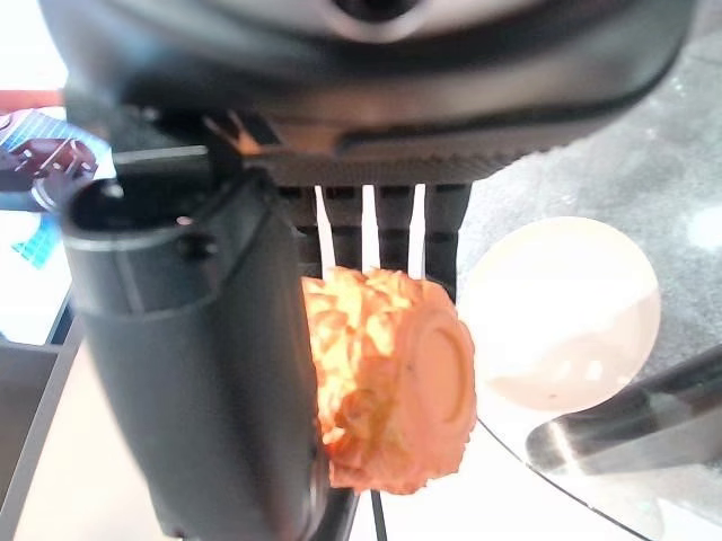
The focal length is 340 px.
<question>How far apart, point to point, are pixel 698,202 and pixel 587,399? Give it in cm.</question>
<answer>around 25.5 cm</answer>
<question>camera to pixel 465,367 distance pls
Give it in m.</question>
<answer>around 0.106 m</answer>
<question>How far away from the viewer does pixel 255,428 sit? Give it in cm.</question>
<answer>around 5.1 cm</answer>
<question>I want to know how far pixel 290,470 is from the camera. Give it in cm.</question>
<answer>around 6.0 cm</answer>
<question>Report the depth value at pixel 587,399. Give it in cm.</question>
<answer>around 26.0 cm</answer>
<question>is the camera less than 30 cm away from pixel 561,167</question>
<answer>no</answer>
